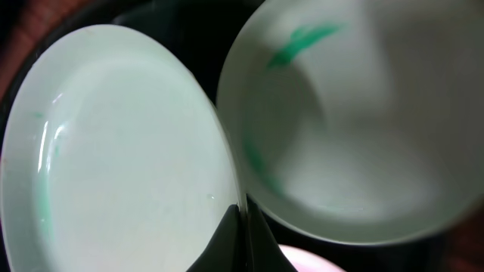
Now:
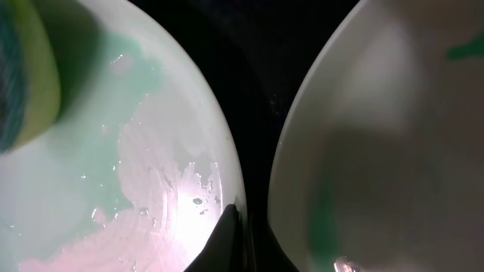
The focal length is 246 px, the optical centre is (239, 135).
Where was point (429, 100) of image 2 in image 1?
[320, 115]
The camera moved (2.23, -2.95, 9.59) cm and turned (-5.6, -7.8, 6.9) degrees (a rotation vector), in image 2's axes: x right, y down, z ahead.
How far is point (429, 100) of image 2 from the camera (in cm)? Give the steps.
In image 1: (320, 115)
Lens distortion: small
Without the rotation = (320, 115) rotated by (5.6, 7.8, -6.9) degrees = (356, 76)
Shift in x = 356 - 429 = -73 px
Pixels from centre = 356 - 239 = 117 px
Depth = (focal length * move right - pixels from centre * move ahead) / shift = (246 * 2.23 - 117 * 9.59) / (-73) = (548.58 - 1122.03) / (-73) = -573.45 / (-73) = 7.9 cm
